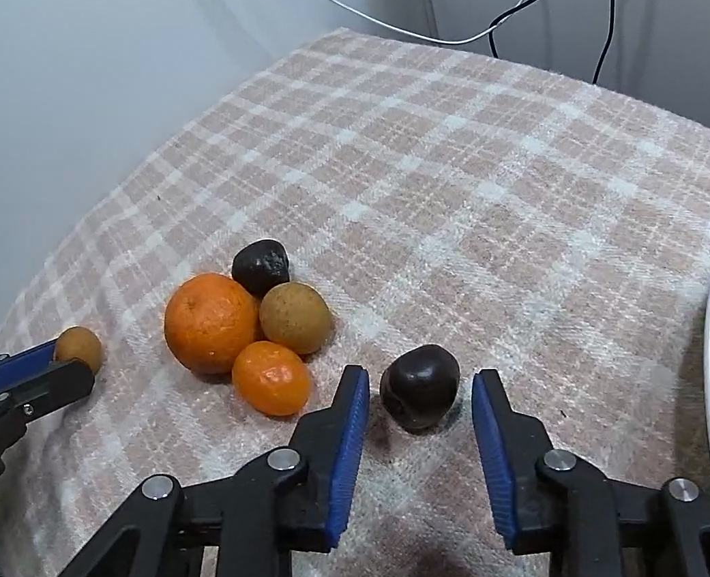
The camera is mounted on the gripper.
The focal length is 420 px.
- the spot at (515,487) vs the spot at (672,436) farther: The spot at (672,436).
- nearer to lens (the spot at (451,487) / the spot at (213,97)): The spot at (451,487).
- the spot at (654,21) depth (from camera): 24.1 centimeters.
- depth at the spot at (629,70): 29.9 centimeters.
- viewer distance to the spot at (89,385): 16.8 centimeters.
